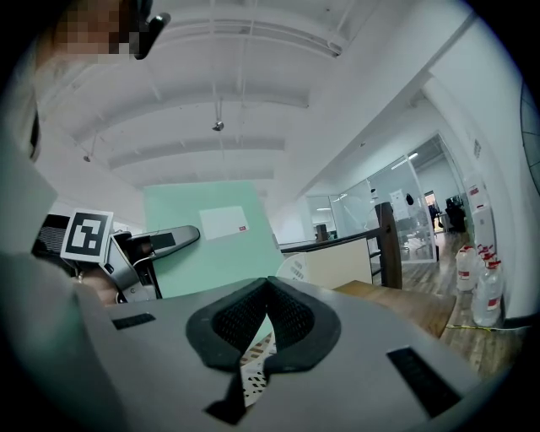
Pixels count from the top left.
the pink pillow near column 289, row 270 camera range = Not in frame.
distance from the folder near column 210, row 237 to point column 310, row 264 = 0.65 m.
